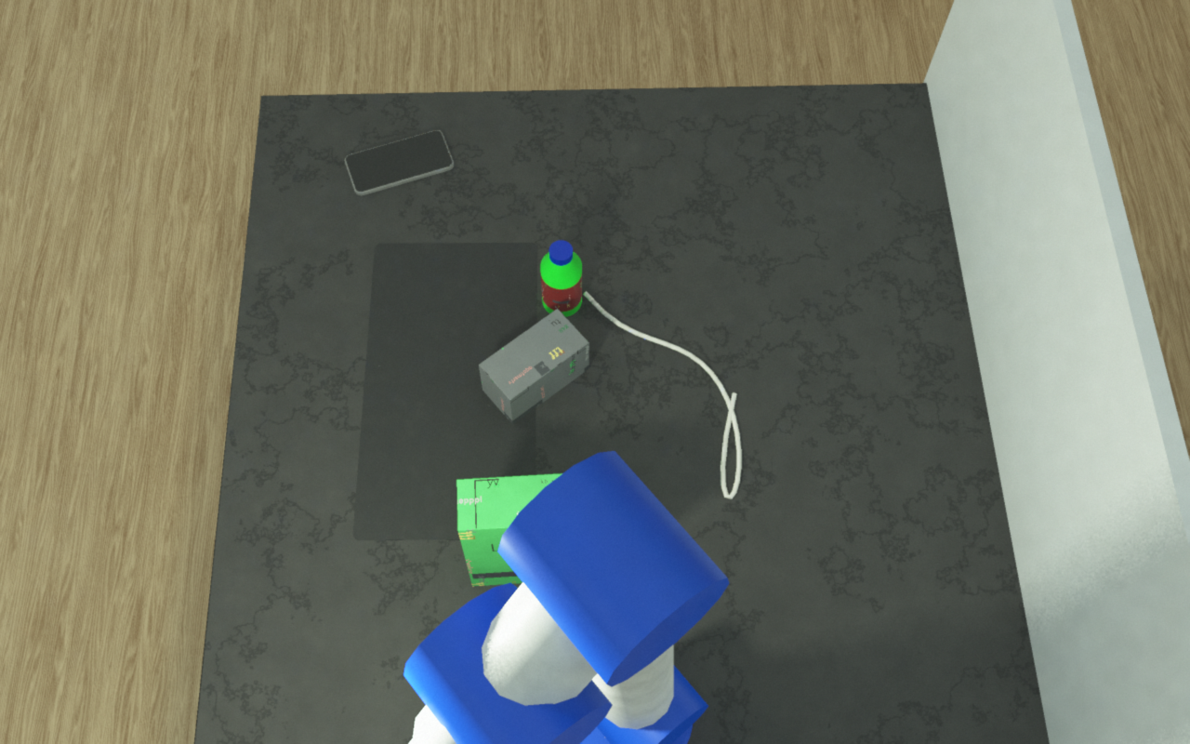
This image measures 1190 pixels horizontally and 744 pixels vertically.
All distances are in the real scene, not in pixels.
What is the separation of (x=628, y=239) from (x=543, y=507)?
0.990m

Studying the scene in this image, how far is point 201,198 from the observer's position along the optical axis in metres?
2.592

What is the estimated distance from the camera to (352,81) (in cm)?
272.9

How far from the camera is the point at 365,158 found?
1.809 metres

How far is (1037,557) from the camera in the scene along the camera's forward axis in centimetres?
149.1

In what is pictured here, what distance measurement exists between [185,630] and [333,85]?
1193 millimetres

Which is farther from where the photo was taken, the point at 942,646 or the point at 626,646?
the point at 942,646

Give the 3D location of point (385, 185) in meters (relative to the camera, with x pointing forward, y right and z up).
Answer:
(1.790, -0.295, 0.263)

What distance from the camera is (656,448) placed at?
162.6cm

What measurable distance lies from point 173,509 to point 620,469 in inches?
65.31

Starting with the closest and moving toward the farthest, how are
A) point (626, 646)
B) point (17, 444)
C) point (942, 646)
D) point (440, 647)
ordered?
point (626, 646), point (440, 647), point (942, 646), point (17, 444)

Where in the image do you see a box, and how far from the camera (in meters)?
(535,365), 1.591 meters

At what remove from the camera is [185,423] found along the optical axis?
2371 millimetres

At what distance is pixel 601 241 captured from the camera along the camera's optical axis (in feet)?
5.783

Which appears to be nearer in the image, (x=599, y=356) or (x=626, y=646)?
(x=626, y=646)

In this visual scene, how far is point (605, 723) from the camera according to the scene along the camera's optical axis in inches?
51.88

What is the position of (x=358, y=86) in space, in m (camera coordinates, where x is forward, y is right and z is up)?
(2.722, -0.507, 0.611)

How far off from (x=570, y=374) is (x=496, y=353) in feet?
0.346
